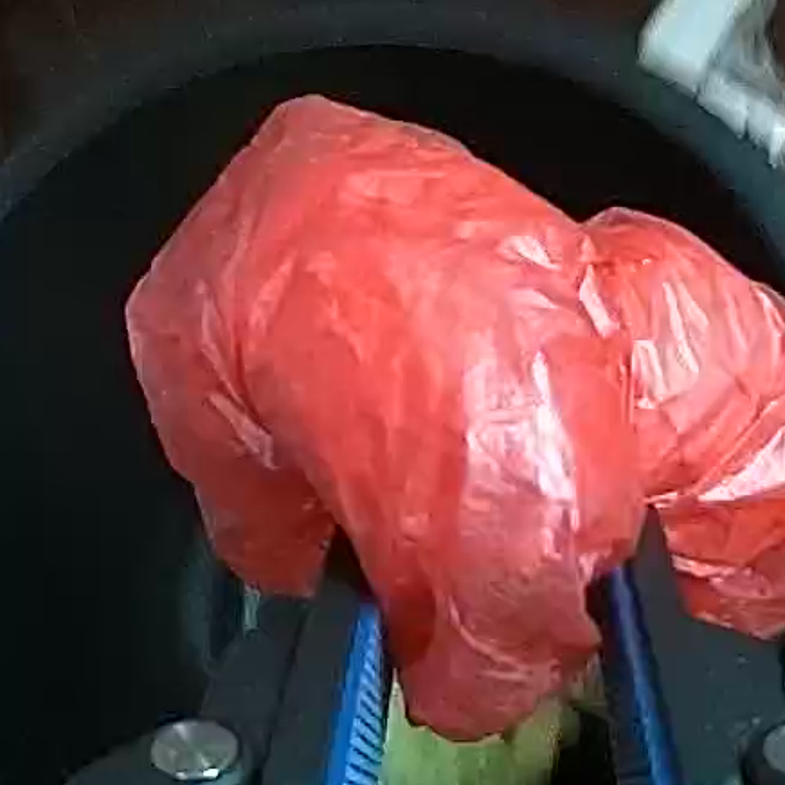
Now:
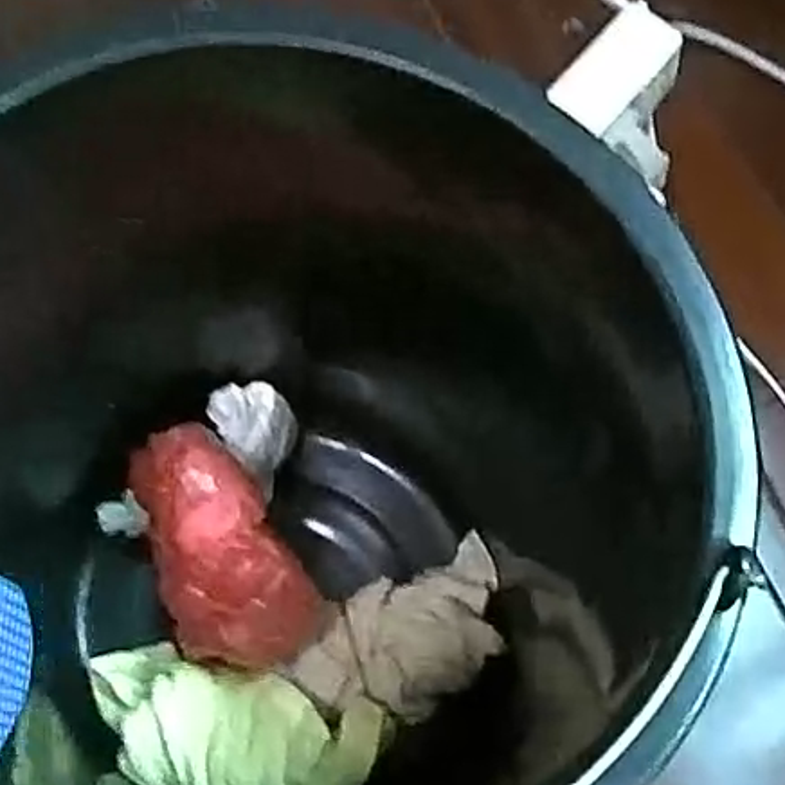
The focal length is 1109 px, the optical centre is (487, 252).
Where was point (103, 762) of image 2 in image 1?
out of view
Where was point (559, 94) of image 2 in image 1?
[650, 37]
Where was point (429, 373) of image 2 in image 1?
hidden
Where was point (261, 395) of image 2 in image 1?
hidden
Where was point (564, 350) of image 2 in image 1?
hidden
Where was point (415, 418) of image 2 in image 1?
hidden
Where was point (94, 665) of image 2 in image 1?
hidden
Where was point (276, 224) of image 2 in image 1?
hidden
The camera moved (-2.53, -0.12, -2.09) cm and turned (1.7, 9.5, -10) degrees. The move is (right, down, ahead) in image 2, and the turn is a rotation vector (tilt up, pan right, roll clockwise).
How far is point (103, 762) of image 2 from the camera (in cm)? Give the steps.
In image 1: out of view, so can't triangulate
Depth ≈ 39.9 cm
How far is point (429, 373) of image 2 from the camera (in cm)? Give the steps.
In image 1: hidden, so can't triangulate
Depth ≈ 41.6 cm
